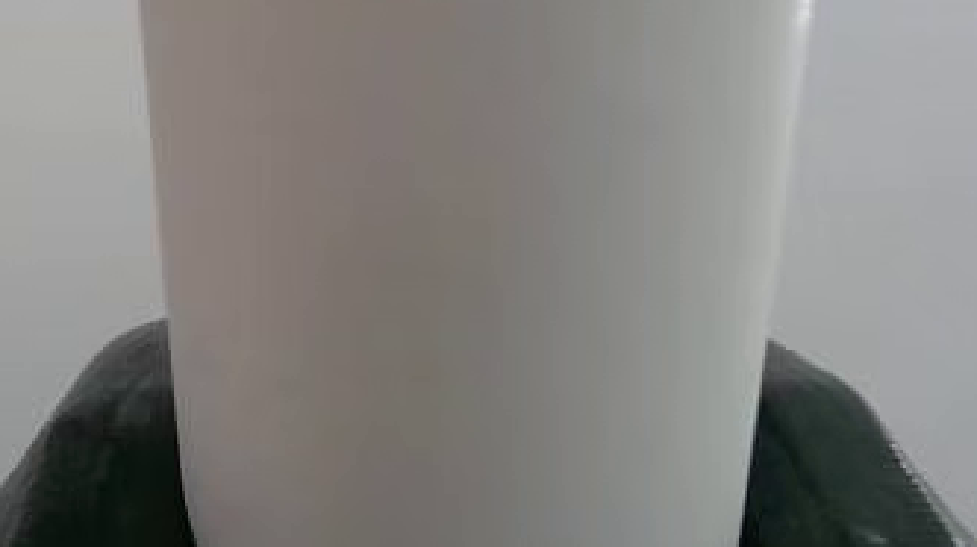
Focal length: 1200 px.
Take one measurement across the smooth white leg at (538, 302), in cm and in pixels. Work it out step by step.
Real size ≈ 3.1 cm
Endpoints: (169, 302), (766, 302)
Size in the image = 766 - 169 = 597 px
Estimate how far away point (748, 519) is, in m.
0.066
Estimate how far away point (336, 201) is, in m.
0.056
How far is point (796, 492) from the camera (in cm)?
6.5
